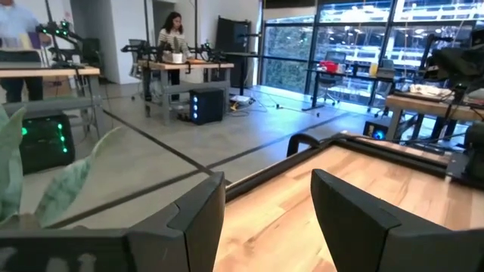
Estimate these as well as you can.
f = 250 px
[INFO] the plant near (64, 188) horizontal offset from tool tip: left 16 cm
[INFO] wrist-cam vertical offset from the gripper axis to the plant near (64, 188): down 5 cm
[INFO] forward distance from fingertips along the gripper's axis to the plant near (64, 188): 8 cm
